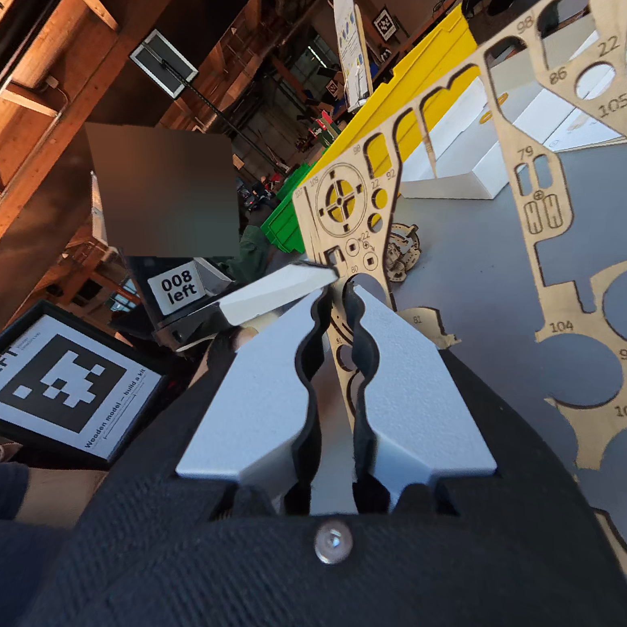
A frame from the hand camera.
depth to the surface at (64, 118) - 169.0 in
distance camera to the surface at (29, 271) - 195.2 in
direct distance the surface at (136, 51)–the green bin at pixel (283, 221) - 85.1 in
